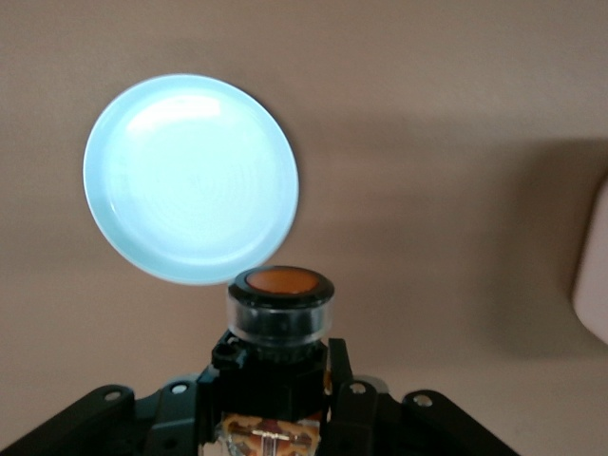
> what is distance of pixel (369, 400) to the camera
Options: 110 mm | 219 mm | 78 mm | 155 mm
110 mm
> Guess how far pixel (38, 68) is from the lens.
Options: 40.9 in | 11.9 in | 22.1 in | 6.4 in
11.9 in
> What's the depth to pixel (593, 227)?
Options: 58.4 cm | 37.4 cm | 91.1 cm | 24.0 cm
37.4 cm
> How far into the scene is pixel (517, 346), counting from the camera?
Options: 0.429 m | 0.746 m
0.429 m
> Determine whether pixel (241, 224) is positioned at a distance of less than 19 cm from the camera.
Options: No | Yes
No
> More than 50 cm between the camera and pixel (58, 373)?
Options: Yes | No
No
